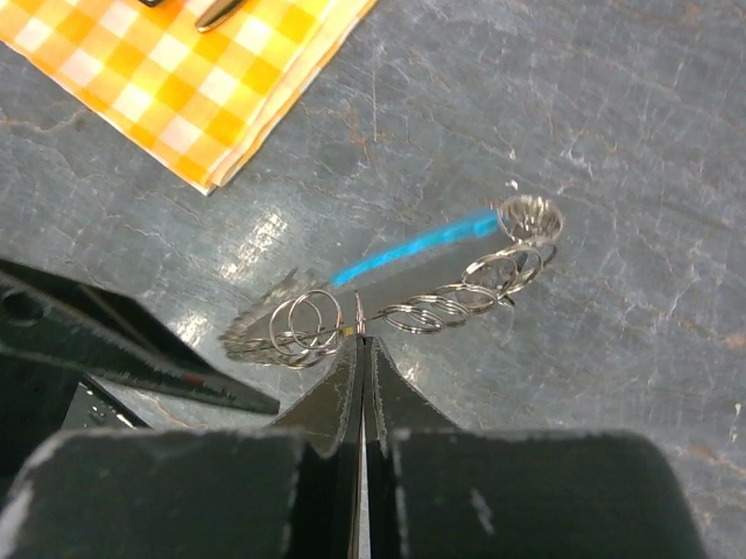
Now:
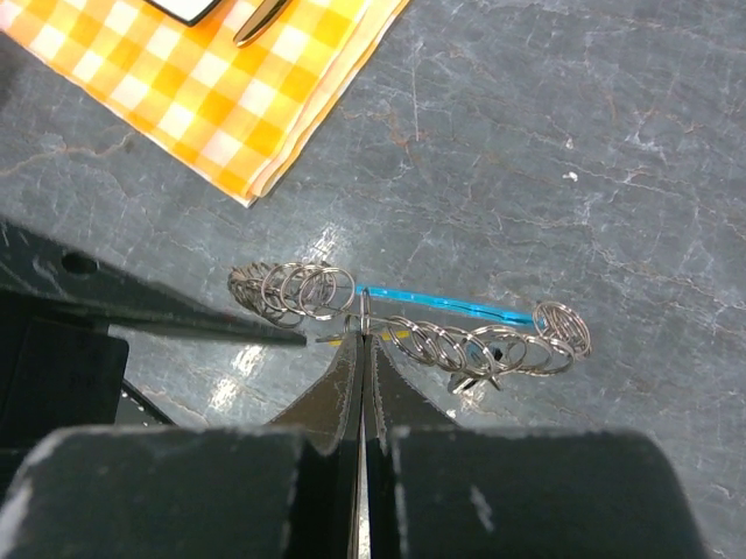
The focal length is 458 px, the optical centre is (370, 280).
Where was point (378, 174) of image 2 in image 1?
[336, 170]
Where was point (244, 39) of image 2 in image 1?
[206, 24]
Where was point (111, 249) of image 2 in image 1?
[58, 230]
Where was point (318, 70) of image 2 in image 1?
[282, 64]
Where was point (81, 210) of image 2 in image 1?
[24, 187]
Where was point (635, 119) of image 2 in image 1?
[569, 137]
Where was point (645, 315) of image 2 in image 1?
[568, 311]
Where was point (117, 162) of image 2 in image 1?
[65, 140]
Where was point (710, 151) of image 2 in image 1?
[628, 171]
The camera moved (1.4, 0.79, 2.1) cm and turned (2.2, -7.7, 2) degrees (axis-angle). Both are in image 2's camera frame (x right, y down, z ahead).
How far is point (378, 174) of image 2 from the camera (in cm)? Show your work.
Same point in image 1: (336, 170)
Lens distortion: small
Corrected for the turn = (336, 170) rotated by (-2.2, 7.7, -2) degrees = (394, 189)
Shift in x = 394 - 378 = 16 px
Pixels from centre = 394 - 370 = 24 px
Depth = (focal length * move right - pixels from centre * move ahead) / shift = (458 * 1.4 - 24 * 2.1) / 16 = (641.2 - 50.4) / 16 = 590.8 / 16 = 36.9 cm
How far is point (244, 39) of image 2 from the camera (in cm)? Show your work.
Same point in image 1: (206, 24)
Lens distortion: small
Corrected for the turn = (206, 24) rotated by (-2.2, 7.7, -2) degrees = (267, 60)
Shift in x = 267 - 244 = 23 px
Pixels from centre = 267 - 370 = -103 px
Depth = (focal length * move right - pixels from centre * move ahead) / shift = (458 * 1.4 - (-103) * 2.1) / 23 = (641.2 - (-216.3)) / 23 = 857.5 / 23 = 37.3 cm
